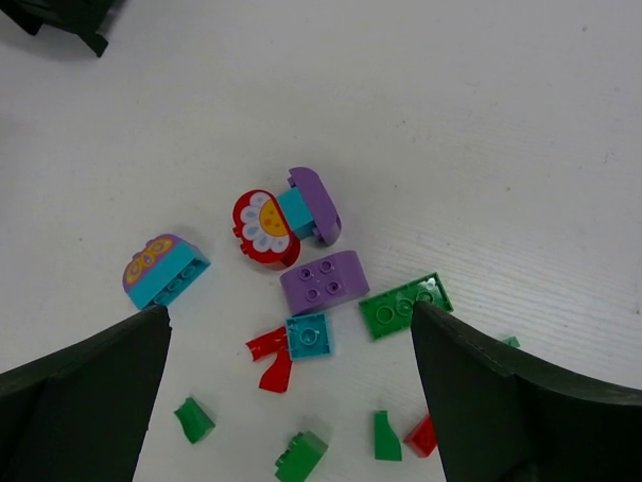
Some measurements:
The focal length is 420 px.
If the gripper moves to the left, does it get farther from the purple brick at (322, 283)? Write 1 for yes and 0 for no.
1
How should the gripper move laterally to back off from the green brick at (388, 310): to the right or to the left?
left
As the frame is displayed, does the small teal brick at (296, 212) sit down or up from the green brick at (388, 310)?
up
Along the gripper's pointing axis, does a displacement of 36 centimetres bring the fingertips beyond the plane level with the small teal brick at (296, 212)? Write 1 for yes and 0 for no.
1
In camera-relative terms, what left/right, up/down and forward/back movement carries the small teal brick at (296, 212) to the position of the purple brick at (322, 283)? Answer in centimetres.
right by 1.9, down by 5.4, back by 2.4
